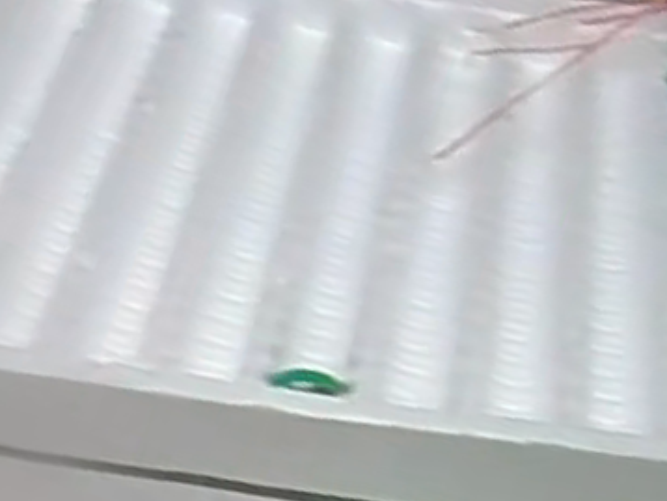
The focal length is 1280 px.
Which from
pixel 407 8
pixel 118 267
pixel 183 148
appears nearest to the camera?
pixel 118 267

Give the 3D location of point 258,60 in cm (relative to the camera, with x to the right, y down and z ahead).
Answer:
(-3.0, -7.5, 51.9)

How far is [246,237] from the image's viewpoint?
0.452 m

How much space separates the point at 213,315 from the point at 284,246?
0.041 metres

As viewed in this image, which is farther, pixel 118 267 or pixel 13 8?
pixel 13 8

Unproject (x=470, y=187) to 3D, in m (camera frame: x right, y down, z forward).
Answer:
(0.050, -0.023, 0.473)

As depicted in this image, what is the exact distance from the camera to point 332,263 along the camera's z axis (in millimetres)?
445

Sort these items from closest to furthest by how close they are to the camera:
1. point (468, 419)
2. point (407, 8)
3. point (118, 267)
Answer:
point (468, 419)
point (118, 267)
point (407, 8)

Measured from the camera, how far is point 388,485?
1.285ft

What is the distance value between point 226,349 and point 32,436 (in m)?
0.066

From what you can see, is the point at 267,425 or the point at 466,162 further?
the point at 466,162

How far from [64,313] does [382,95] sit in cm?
16.1

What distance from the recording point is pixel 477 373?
406 mm

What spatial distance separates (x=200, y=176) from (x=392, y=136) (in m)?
0.076

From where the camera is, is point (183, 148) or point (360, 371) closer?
point (360, 371)

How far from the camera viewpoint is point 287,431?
0.394m

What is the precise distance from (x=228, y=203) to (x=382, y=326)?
0.079 metres

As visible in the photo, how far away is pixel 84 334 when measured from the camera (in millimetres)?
412

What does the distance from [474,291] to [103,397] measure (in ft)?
0.423

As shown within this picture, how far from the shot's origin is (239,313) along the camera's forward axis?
0.426m

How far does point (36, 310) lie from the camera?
0.421m

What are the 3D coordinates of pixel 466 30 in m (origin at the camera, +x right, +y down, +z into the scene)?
(0.055, -0.089, 0.531)

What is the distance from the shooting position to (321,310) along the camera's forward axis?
428mm
